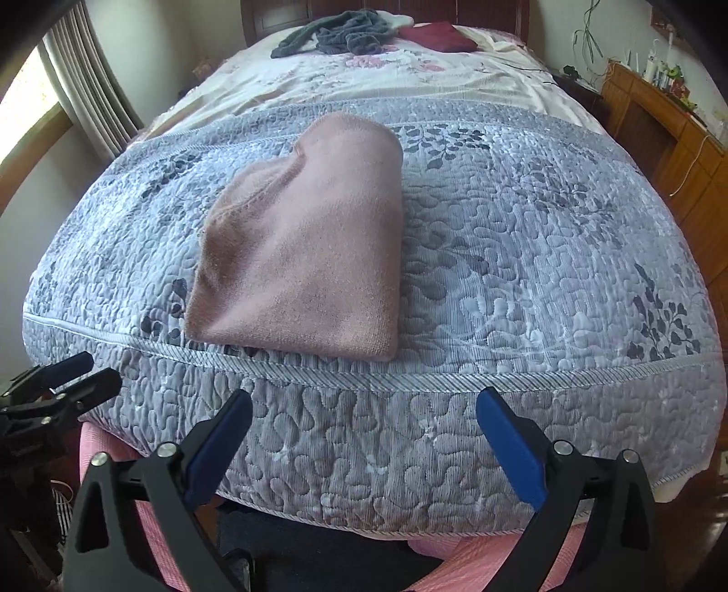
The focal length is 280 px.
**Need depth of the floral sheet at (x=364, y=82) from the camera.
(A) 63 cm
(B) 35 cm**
A

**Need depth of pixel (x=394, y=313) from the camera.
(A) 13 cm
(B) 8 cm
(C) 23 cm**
C

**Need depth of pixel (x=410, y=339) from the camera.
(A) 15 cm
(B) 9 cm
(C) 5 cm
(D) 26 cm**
D

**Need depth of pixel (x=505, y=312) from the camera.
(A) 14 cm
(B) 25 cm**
B

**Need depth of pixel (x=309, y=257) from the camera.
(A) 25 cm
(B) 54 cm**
A

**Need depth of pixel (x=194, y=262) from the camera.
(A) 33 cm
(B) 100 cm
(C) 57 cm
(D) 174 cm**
A

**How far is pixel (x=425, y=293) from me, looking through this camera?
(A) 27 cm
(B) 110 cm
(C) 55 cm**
A

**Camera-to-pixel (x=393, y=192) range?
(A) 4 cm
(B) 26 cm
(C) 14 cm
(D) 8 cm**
B

